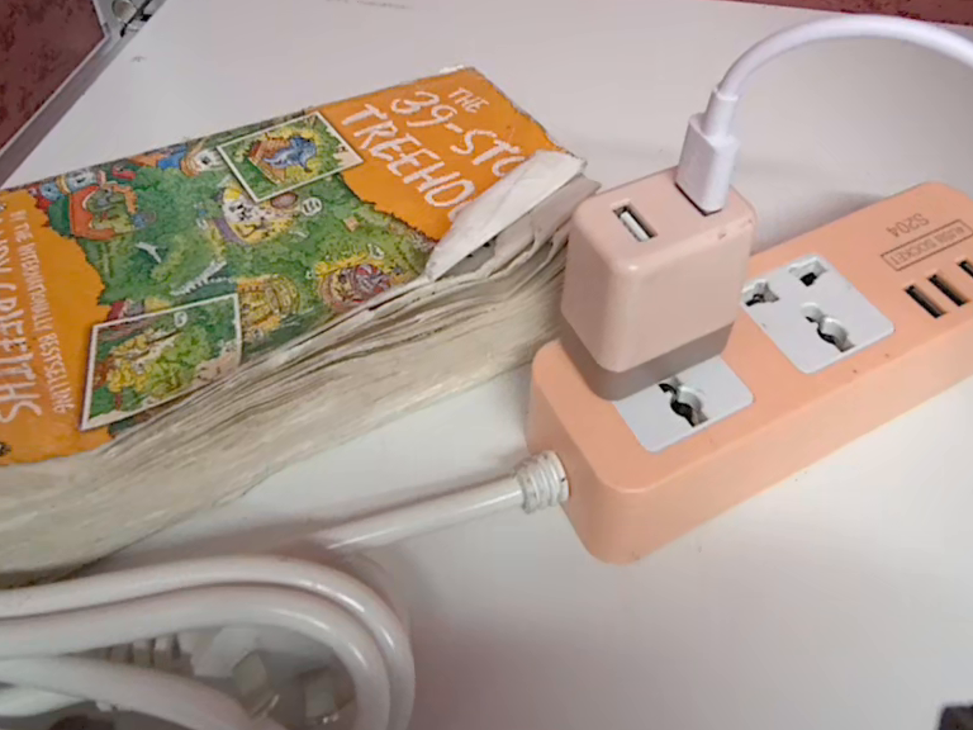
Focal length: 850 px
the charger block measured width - 0.045 m.
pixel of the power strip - (835, 368)
